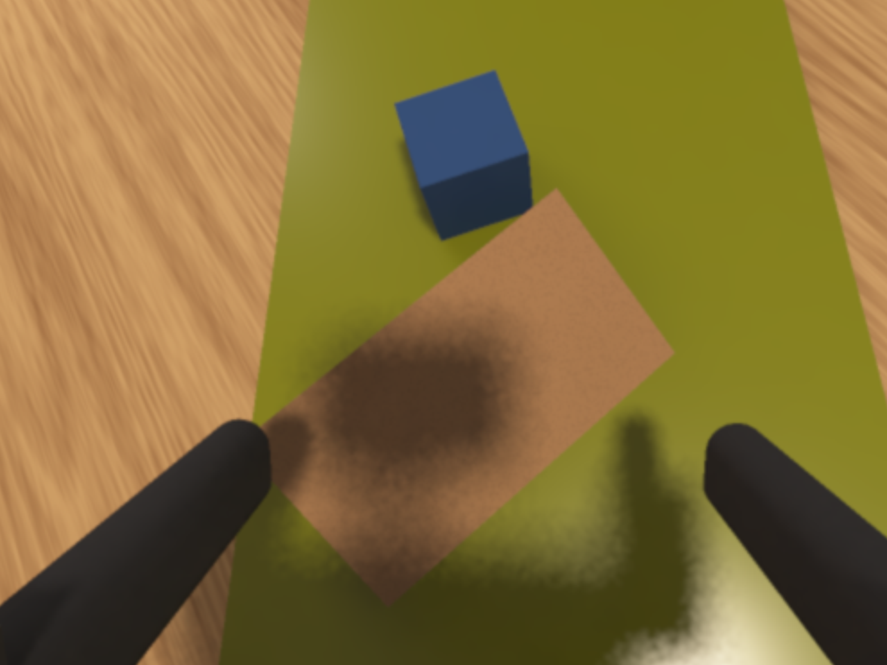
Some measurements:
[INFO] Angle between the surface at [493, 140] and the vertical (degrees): 90
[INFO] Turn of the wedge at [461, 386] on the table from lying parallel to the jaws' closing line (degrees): 40
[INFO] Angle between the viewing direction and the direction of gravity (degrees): 22
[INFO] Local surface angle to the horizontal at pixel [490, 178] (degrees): 90
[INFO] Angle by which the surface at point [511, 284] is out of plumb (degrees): 59
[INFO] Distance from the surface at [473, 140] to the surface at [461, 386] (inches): 3
